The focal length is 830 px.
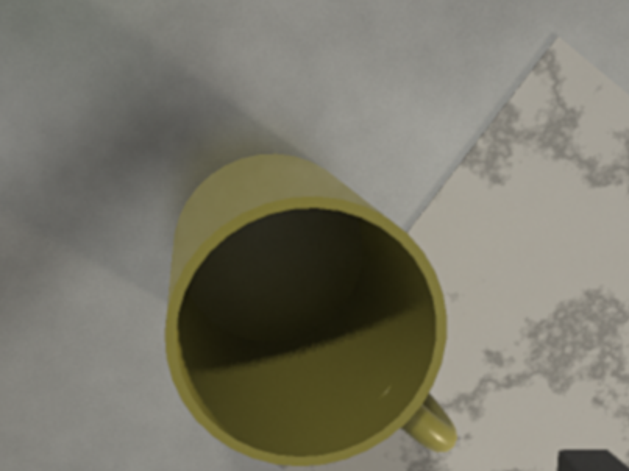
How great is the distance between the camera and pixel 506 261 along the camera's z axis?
343 mm

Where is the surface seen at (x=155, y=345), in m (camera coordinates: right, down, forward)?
(-0.065, 0.045, 0.330)

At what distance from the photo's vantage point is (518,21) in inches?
12.79

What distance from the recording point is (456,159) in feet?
1.090

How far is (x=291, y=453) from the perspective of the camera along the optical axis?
234mm

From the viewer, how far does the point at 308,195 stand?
0.719 ft

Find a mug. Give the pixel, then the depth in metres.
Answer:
[302, 317], 0.331 metres

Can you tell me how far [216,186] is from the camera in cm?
28.4

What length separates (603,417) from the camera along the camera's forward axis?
364mm

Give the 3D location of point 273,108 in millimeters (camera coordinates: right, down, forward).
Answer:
(-16, -48, 318)

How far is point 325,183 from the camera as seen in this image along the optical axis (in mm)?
250
